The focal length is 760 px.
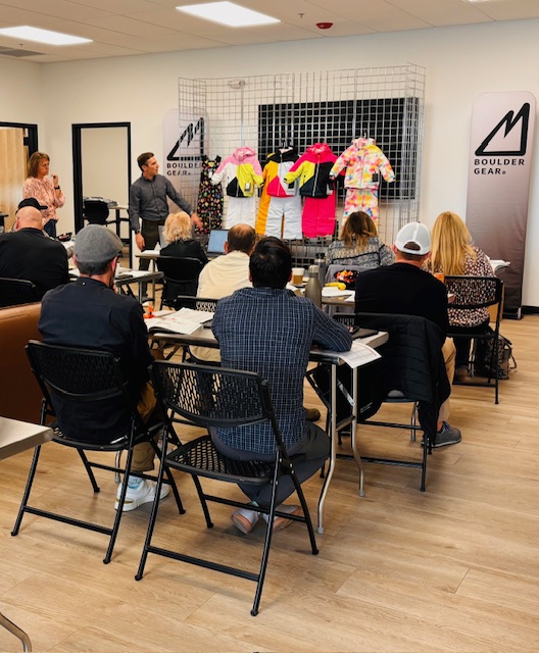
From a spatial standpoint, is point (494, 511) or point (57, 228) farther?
point (57, 228)

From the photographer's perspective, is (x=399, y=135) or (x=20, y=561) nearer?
(x=20, y=561)

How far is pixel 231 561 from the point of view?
2.91 meters

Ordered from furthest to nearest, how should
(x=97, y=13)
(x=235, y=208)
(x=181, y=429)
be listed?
(x=235, y=208) > (x=97, y=13) > (x=181, y=429)

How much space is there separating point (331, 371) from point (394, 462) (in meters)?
0.86

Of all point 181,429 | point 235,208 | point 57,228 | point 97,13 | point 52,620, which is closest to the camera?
point 52,620

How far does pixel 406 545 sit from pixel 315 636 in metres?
0.75

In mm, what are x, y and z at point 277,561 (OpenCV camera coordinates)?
(29, 902, 2918)

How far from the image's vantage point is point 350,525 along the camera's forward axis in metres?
3.23

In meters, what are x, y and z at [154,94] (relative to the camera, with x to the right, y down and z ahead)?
(-1.51, -3.05, 9.98)

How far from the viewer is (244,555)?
116 inches

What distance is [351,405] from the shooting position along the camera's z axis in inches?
137

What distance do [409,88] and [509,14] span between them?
1203 millimetres

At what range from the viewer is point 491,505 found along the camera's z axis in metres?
3.44

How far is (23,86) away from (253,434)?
9578 mm

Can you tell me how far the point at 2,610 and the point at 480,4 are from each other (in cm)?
648

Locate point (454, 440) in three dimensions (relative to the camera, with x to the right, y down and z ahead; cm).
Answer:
(103, 63, 421)

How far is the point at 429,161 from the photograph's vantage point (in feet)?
27.3

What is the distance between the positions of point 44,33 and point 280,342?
7.36m

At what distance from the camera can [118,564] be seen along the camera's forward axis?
2.89 m

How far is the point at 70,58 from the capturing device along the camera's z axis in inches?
410

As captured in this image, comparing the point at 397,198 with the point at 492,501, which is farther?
the point at 397,198

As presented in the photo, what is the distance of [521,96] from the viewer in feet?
24.6
